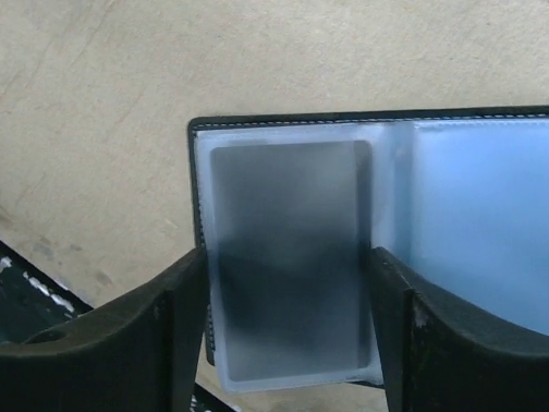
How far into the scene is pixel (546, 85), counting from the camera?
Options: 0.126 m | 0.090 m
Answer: 0.126 m
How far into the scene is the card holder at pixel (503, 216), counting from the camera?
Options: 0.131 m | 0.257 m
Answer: 0.131 m
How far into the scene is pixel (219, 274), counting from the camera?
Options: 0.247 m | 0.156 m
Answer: 0.156 m
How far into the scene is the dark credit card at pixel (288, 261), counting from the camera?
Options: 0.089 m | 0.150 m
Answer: 0.150 m
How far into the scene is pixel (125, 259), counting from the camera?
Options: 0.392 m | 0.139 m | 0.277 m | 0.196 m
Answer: 0.196 m
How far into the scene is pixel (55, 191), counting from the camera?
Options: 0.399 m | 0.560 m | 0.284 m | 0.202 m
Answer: 0.202 m
